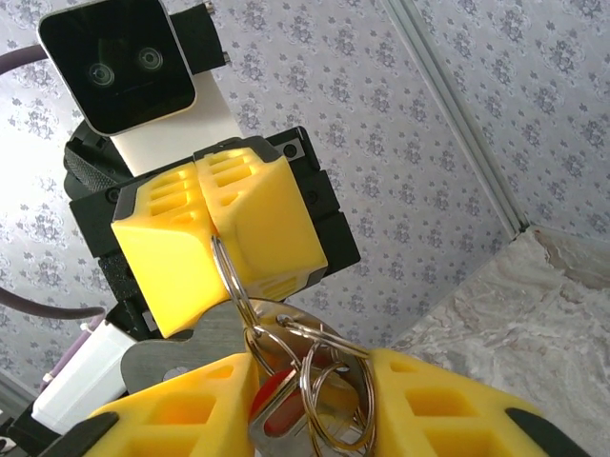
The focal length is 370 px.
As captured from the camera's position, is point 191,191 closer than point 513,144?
Yes

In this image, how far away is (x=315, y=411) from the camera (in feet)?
0.250

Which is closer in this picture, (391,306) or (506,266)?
(506,266)

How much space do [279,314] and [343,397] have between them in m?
0.023

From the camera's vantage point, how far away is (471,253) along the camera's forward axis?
88.1cm

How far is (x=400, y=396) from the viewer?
0.224ft

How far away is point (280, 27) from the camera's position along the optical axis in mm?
674

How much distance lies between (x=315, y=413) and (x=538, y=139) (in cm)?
74.3

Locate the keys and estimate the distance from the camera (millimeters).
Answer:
(276, 390), 79 millimeters

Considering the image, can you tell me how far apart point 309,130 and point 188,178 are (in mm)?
640

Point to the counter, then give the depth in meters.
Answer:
(534, 305), 0.662 meters

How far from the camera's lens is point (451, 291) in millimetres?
843

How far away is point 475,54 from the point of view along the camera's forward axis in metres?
0.649

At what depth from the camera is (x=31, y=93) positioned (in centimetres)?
60.4

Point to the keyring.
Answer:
(181, 349)

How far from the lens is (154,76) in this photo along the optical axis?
138 millimetres

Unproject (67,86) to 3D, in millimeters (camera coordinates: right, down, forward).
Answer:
(-85, -51, 131)

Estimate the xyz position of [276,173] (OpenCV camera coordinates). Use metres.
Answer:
(-0.008, -0.015, 0.099)

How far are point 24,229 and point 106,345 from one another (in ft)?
1.649

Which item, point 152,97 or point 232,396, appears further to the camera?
point 152,97
